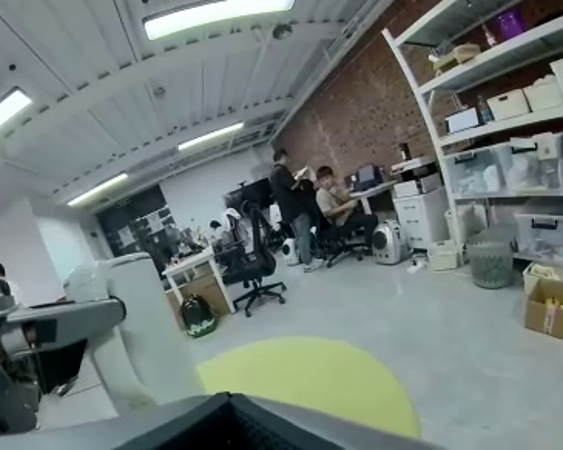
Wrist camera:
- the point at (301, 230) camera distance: 9.9 feet
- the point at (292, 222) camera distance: 9.9 feet
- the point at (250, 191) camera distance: 16.6 feet
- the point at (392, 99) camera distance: 8.7 feet
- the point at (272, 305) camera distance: 7.6 feet
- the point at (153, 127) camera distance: 11.0 feet
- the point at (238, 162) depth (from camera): 16.7 feet
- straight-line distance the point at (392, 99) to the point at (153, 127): 10.8 feet
